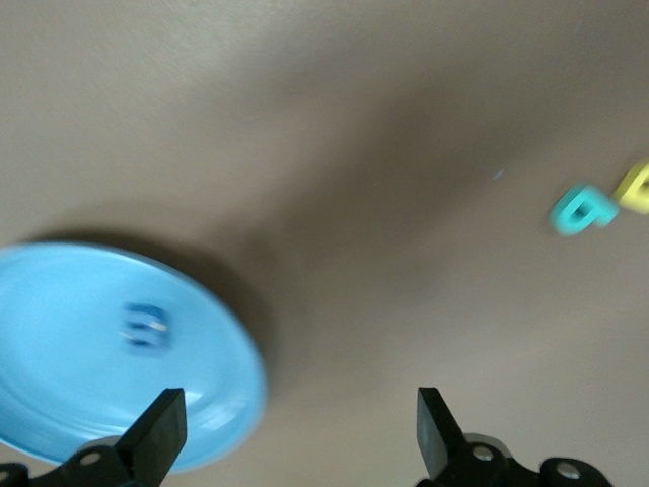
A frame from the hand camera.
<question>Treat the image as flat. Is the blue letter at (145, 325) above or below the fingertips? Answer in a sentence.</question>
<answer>In the image, the blue letter at (145, 325) is above the fingertips.</answer>
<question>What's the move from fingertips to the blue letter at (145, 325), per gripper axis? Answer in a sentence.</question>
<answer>Move the gripper 10.4 cm left, 0.7 cm up and 8.2 cm forward.</answer>
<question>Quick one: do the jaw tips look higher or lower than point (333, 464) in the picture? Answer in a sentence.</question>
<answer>The jaw tips are higher in the picture.</answer>
